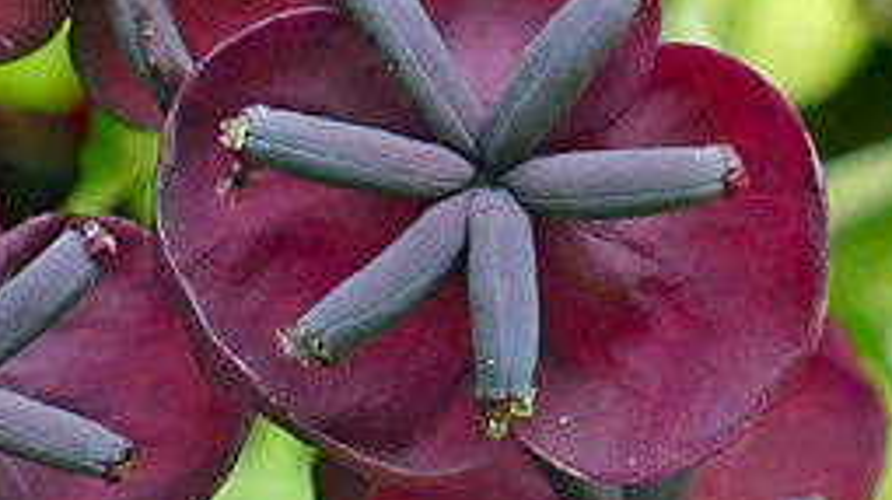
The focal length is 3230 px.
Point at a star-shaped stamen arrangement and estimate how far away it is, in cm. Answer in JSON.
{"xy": [473, 176], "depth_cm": 13.2}
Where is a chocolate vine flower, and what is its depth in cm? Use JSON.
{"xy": [494, 187], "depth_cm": 13.2}
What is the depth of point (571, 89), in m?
0.130
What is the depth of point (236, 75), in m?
0.133
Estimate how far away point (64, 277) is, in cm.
13.3
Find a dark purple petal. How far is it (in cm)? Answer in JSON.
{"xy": [113, 393], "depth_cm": 13.6}
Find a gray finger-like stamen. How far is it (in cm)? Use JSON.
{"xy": [348, 155], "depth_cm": 13.0}
